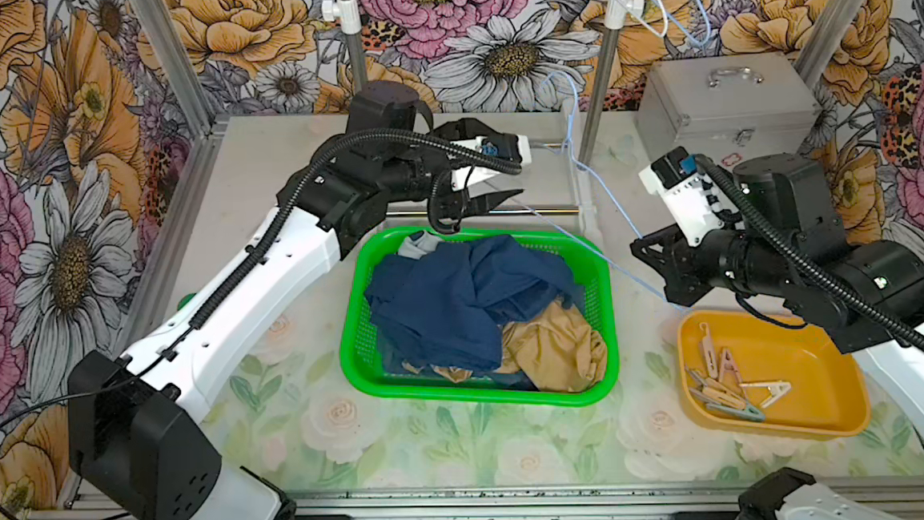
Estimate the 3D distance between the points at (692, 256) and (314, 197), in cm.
36.6
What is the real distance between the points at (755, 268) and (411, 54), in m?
0.78
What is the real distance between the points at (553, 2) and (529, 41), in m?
0.09
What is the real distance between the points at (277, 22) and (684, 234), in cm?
82.9
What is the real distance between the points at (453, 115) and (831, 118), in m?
0.72
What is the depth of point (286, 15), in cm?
109.3
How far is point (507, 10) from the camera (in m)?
1.09
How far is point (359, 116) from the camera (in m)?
0.57
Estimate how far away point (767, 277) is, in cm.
53.4
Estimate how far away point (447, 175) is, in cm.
65.0
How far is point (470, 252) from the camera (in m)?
0.87
